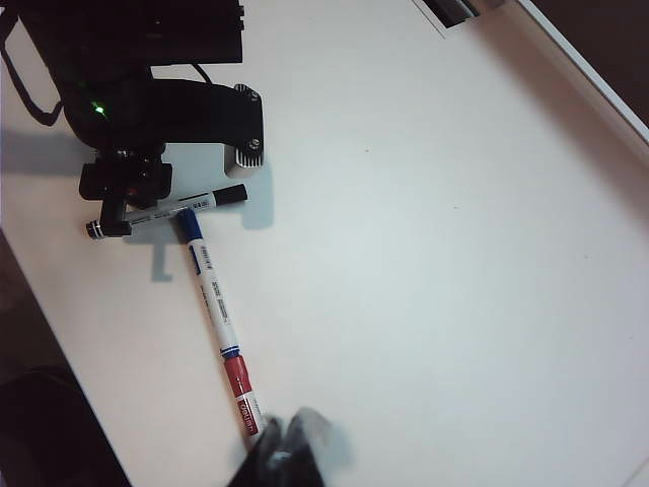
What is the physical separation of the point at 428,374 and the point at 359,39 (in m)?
0.41

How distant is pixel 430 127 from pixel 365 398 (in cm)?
32.1

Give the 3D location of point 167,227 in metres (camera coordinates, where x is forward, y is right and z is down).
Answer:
(0.436, -0.153, -0.014)

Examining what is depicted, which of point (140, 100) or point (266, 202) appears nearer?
point (140, 100)

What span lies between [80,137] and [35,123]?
185mm

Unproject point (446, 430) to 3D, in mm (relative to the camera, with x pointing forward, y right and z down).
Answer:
(422, 106, 172)

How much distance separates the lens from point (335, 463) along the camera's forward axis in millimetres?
392

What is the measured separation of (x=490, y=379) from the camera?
44.9 centimetres

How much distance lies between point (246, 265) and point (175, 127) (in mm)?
162

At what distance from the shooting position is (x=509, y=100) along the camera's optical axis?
59.6 centimetres

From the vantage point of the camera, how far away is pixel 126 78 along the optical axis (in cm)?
27.4

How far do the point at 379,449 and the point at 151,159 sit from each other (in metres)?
0.30

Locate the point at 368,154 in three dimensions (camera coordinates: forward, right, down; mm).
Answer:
(518, 43, -98)

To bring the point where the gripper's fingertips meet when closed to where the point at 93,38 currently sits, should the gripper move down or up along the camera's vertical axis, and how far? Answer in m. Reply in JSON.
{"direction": "up", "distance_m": 0.143}

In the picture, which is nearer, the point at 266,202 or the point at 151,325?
the point at 151,325

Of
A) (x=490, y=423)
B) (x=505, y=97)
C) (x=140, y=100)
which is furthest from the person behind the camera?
(x=505, y=97)

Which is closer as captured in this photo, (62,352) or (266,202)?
(62,352)

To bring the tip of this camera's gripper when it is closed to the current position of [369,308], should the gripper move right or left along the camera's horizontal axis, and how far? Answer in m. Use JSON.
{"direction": "right", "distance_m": 0.047}

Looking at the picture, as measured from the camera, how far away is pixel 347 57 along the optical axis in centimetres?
56.5

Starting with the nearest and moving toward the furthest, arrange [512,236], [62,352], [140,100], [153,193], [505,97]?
1. [140,100]
2. [153,193]
3. [62,352]
4. [512,236]
5. [505,97]

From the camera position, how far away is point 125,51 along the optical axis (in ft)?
0.82

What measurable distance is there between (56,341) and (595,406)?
505mm

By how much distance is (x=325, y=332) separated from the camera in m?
0.43

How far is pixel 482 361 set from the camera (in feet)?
1.49

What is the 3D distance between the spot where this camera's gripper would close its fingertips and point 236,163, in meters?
0.26

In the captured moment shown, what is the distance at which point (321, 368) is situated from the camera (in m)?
0.42

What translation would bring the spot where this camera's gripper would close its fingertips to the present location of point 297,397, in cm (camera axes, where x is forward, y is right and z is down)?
(30.9, -2.0, 9.9)
